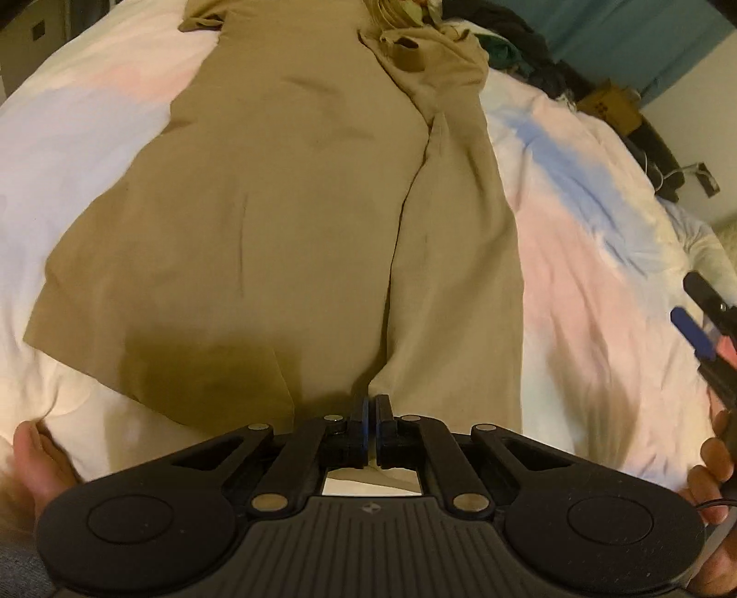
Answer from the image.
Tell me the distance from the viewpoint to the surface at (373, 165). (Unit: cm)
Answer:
Approx. 25.9cm
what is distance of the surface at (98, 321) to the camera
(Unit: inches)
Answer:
Approx. 5.9in
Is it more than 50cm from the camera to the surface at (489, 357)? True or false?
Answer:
False
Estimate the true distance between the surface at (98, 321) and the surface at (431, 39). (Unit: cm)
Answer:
Approx. 51.0cm
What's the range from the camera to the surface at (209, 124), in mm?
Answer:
Approx. 217mm
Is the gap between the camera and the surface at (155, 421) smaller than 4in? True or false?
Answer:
False
